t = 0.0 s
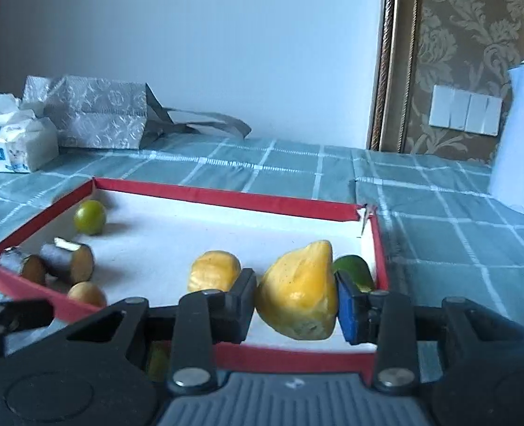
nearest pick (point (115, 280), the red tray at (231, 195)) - point (115, 280)
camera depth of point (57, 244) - 10 inches
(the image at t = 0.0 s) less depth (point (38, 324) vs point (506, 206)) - point (38, 324)
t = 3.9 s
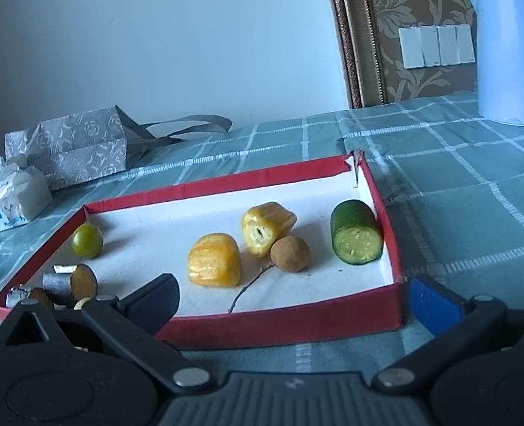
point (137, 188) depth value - 19 inches
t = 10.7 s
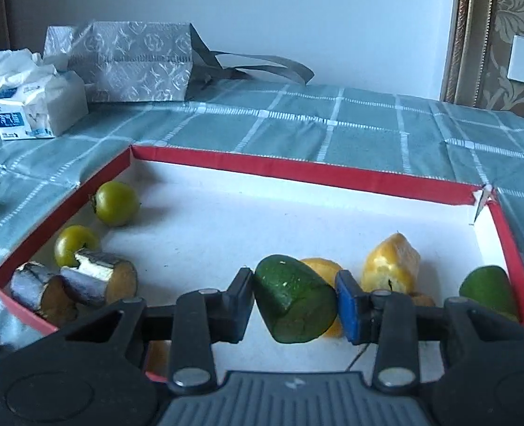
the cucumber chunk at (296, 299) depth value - 5 inches
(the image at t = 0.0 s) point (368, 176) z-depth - 20 inches
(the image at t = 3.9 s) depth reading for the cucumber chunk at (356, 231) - 9 inches
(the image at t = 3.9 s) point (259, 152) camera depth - 20 inches
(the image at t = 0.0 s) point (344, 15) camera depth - 26 inches
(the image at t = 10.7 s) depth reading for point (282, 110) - 18 inches
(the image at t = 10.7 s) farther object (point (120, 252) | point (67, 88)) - point (67, 88)
